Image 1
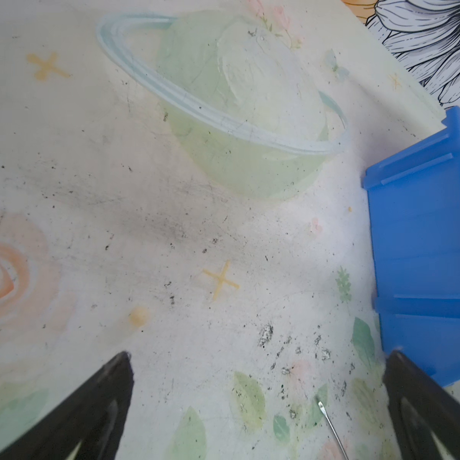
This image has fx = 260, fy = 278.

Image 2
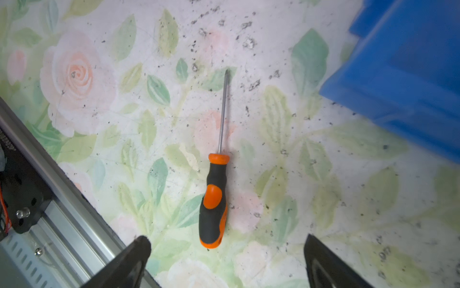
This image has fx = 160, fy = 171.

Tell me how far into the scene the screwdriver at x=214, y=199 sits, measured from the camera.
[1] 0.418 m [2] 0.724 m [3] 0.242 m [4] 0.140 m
[4] 0.140 m

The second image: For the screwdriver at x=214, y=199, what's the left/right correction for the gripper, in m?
Left: 0.009 m

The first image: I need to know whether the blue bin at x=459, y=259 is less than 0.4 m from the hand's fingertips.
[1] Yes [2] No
[1] Yes

